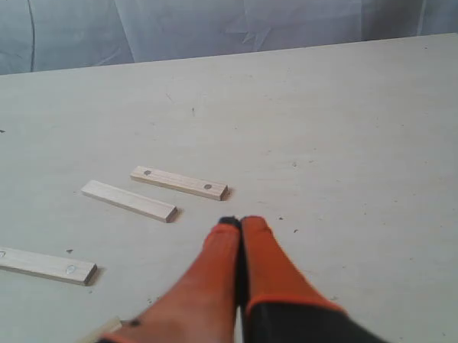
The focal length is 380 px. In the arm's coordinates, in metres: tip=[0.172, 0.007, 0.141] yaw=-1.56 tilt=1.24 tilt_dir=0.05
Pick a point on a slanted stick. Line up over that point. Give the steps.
Slanted stick: at (100, 331)
Where the gripper would land: below the image
Offset right in the image ≈ -0.120 m
Offset up in the image ≈ 0.054 m
Image right, in the arm's axes = (cos(yaw), sin(yaw)) = (cos(-1.56), sin(-1.56)) = (0.011, -1.000)
Image up, in the arm's axes = (-sin(yaw), cos(yaw)) = (1.000, 0.011)
Move = offset right × image right + offset up × image up = -0.120 × (0.011, -1.000) + 0.054 × (1.000, 0.011) = (0.053, 0.121) m
New position = tip + move = (0.172, 0.007) + (0.053, 0.121) = (0.225, 0.128) m
Distance to move = √(0.053² + 0.121²) = 0.132 m
Lined up to begin with (within 0.02 m)? 0.132 ≥ 0.02, so no
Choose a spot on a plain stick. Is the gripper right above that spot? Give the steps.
Plain stick: at (128, 201)
Where the gripper would land: below the image
Offset right in the image ≈ -0.132 m
Offset up in the image ≈ 0.185 m
Image right, in the arm's axes = (cos(yaw), sin(yaw)) = (cos(-1.56), sin(-1.56)) = (0.011, -1.000)
Image up, in the arm's axes = (-sin(yaw), cos(yaw)) = (1.000, 0.011)
Move = offset right × image right + offset up × image up = -0.132 × (0.011, -1.000) + 0.185 × (1.000, 0.011) = (0.184, 0.134) m
New position = tip + move = (0.172, 0.007) + (0.184, 0.134) = (0.356, 0.141) m
Distance to move = √(0.184² + 0.134²) = 0.228 m
Lined up (within 0.02 m)? 0.228 ≥ 0.02, so no
